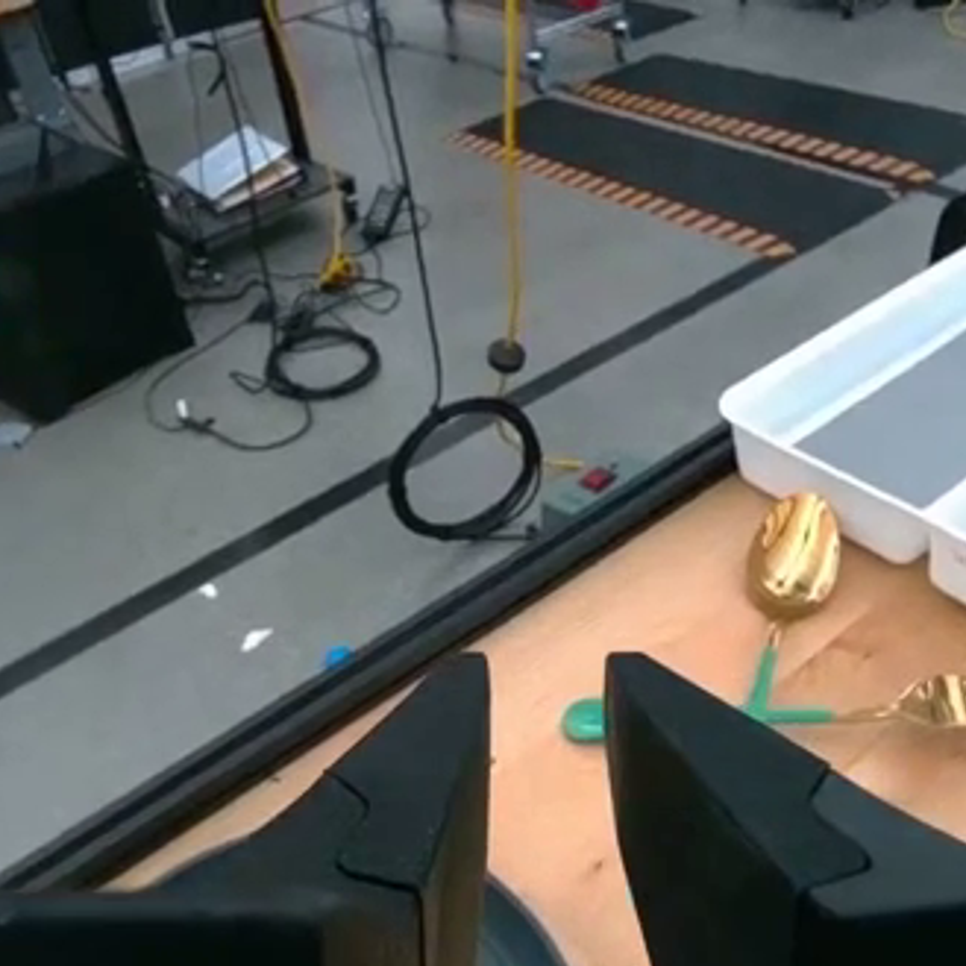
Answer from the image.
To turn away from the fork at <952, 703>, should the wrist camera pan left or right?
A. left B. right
A. left
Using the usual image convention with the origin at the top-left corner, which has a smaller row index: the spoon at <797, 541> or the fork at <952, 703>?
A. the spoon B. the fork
A. the spoon
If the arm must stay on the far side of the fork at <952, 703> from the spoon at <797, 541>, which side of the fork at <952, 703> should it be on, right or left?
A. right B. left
A. right
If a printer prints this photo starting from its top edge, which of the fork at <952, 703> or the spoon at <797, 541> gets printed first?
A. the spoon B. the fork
A. the spoon
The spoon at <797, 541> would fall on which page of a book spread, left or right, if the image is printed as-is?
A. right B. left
A. right
